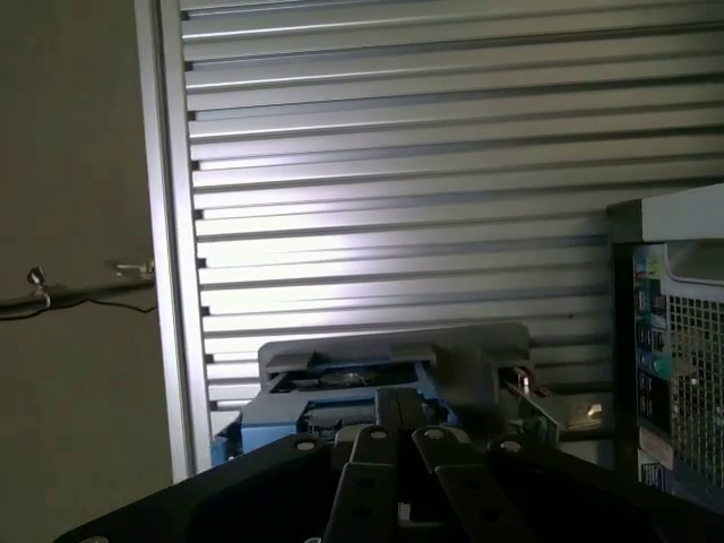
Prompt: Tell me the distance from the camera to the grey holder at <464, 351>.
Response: 35.8 cm

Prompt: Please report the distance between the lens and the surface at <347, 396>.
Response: 25.0 cm

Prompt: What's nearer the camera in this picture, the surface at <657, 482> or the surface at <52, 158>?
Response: the surface at <657, 482>

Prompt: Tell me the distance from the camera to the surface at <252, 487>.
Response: 8.9 cm

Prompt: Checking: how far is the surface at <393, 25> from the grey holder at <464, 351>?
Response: 26.7 cm

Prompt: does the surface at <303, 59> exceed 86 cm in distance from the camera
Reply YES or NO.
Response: NO

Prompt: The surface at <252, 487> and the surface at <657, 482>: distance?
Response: 35.2 cm

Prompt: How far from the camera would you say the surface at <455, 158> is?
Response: 35.6 cm

